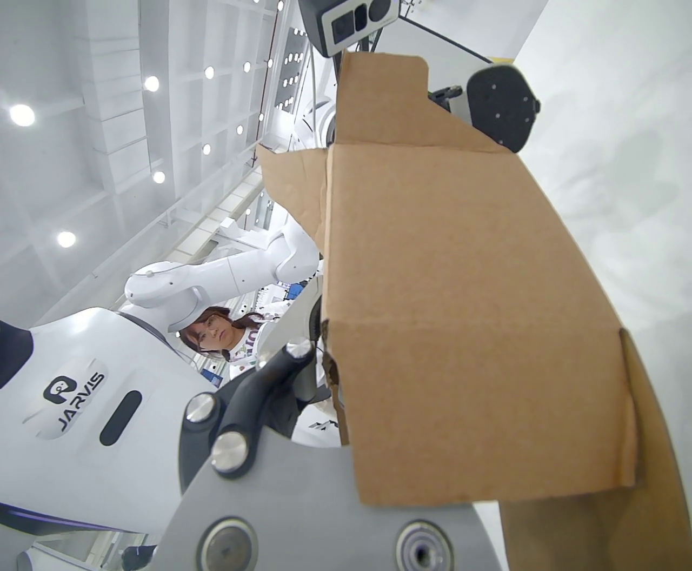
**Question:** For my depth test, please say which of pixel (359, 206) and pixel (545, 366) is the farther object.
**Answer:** Pixel (359, 206)

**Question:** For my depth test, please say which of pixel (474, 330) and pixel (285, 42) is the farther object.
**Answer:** Pixel (285, 42)

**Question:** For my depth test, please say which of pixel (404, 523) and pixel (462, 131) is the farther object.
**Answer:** Pixel (462, 131)

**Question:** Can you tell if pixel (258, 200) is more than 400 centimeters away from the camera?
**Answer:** Yes

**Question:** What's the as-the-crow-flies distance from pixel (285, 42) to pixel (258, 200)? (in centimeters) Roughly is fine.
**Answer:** 323 centimeters

